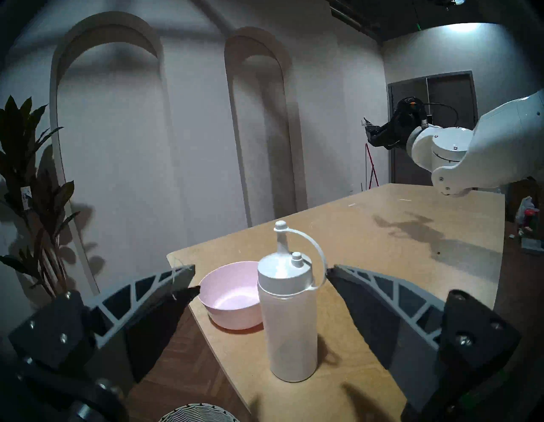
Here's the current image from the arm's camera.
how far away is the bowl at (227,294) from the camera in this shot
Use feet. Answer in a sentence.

The bowl at (227,294) sits about 1.1 feet away.

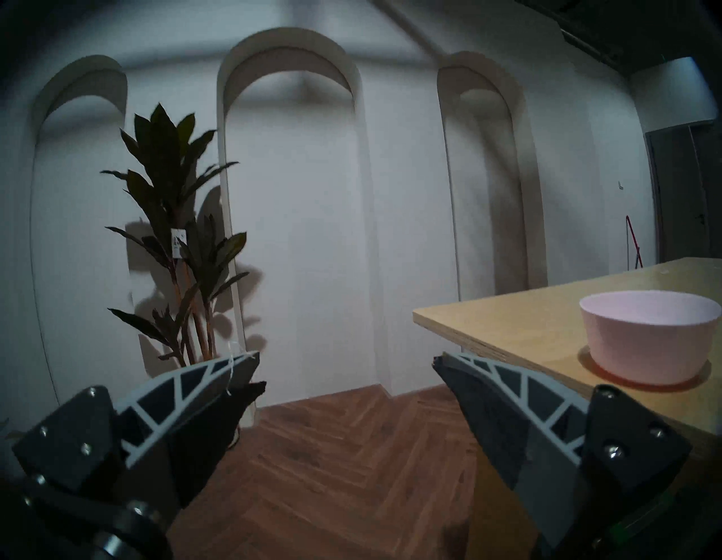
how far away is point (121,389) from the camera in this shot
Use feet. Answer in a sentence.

Point (121,389) sits about 4.5 feet away.

